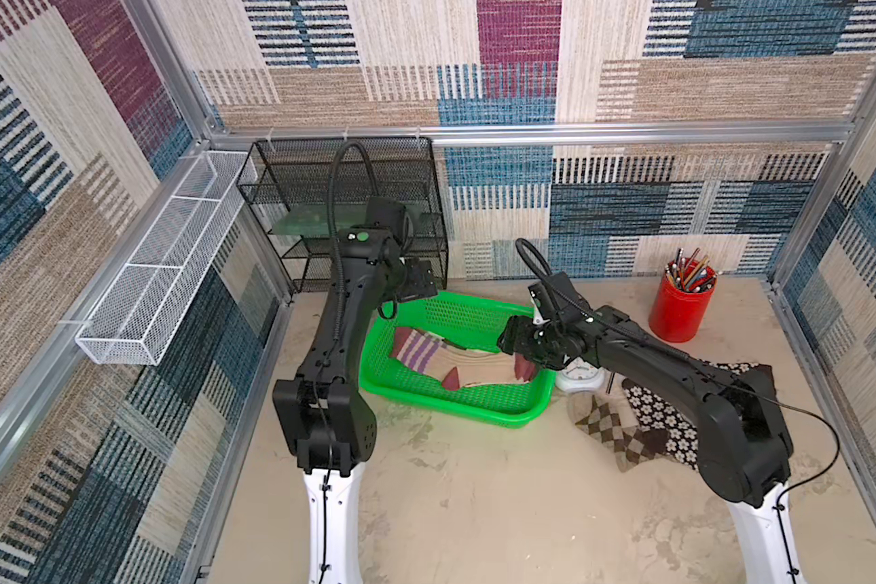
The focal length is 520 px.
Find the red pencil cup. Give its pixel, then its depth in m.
(680, 304), 1.036 m
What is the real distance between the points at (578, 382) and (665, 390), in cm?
40.2
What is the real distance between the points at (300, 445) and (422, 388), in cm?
42.9
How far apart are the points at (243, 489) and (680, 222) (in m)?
1.039
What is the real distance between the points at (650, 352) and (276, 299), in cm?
96.3
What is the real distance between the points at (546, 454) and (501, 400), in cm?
15.0
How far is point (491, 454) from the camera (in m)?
0.968
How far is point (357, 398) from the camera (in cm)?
59.6
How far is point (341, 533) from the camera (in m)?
0.630
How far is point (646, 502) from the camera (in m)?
0.899
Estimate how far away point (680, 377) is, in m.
0.598
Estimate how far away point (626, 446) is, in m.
0.948
